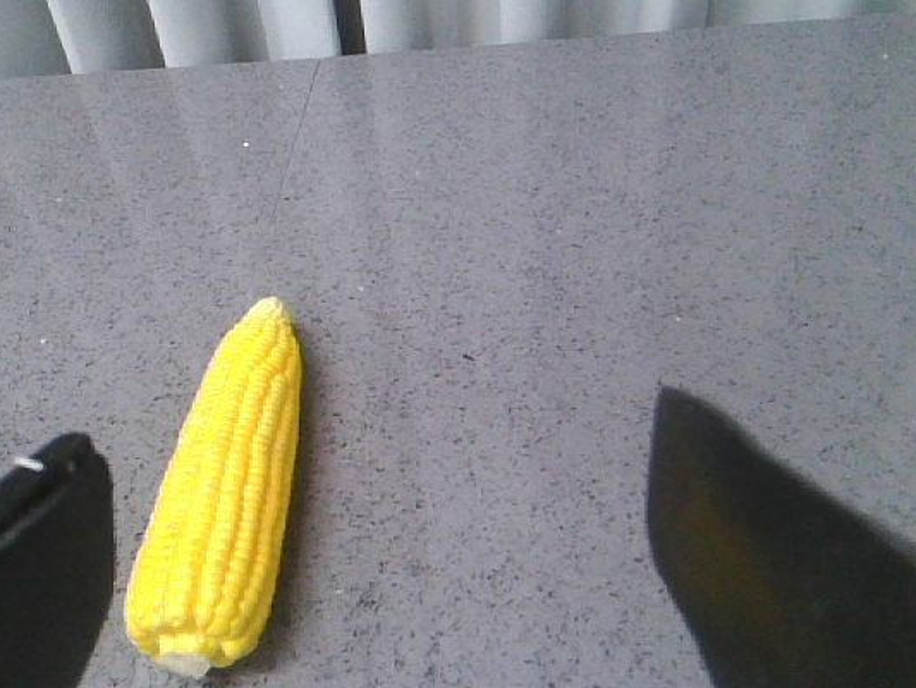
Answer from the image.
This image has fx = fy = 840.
<question>Which way must you shift to be aligned with the corn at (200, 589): left or right?
[A] left
[B] right</question>
<answer>A</answer>
<question>Guess how far the corn is from the lens.
[A] 16.2 cm
[B] 28.8 cm</question>
<answer>B</answer>
<question>In the wrist camera, up or down from the end effector centerline, how far is the corn?
[A] up 13.6 cm
[B] down 13.6 cm</question>
<answer>B</answer>
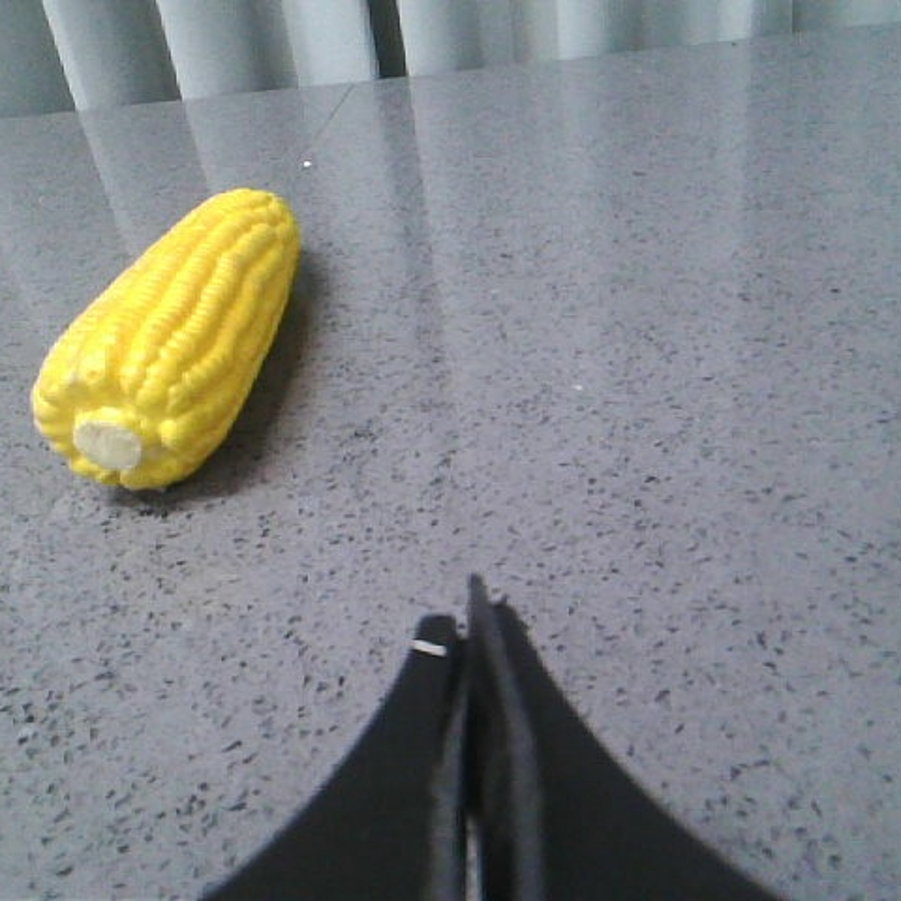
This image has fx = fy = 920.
<question>Which way must you shift to be aligned with the corn: left or right?
[A] left
[B] right</question>
<answer>A</answer>
<question>Guess how far the corn is from the lens.
[A] 8.5 cm
[B] 39.2 cm
[C] 23.5 cm
[D] 14.1 cm</question>
<answer>C</answer>
